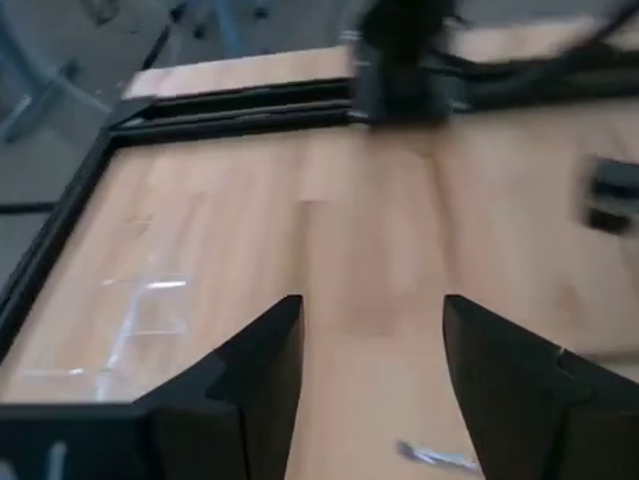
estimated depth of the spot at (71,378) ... 36.5 cm.
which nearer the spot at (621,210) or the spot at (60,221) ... The spot at (621,210).
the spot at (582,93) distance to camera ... 45.6 cm.
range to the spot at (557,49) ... 50.5 cm.
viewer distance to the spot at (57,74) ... 253.9 cm.
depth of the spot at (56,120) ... 238.3 cm.
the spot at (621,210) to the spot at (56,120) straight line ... 270.6 cm.
